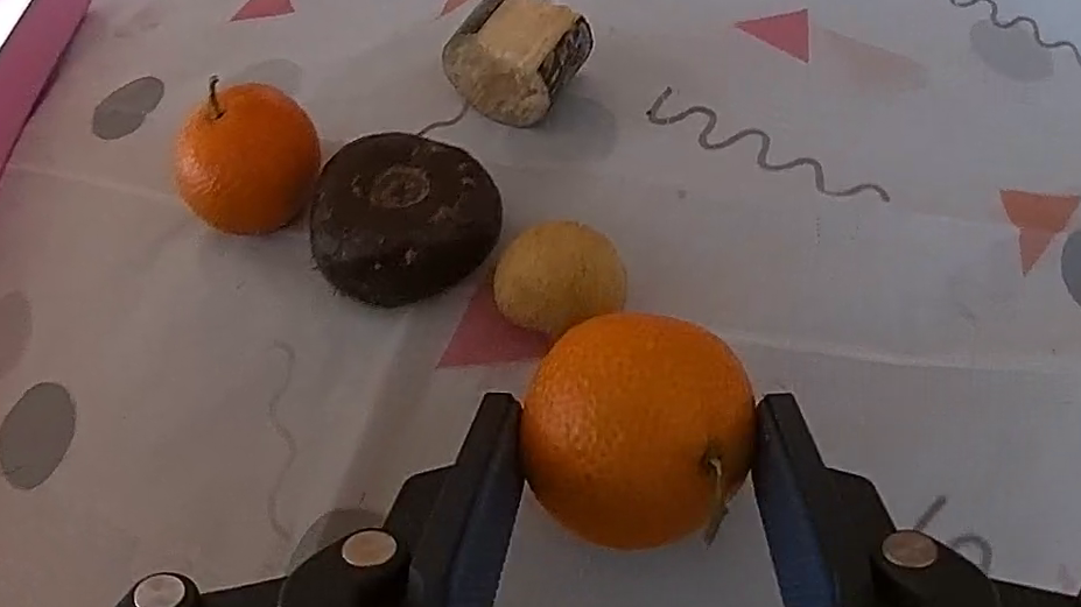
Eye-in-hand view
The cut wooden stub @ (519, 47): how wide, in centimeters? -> 3.0 centimeters
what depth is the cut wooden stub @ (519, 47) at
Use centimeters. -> 17.2 centimeters
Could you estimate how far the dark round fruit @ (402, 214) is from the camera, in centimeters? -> 14.7 centimeters
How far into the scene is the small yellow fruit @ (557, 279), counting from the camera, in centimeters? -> 13.7 centimeters
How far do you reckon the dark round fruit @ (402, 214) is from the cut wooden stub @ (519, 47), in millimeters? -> 53 millimeters
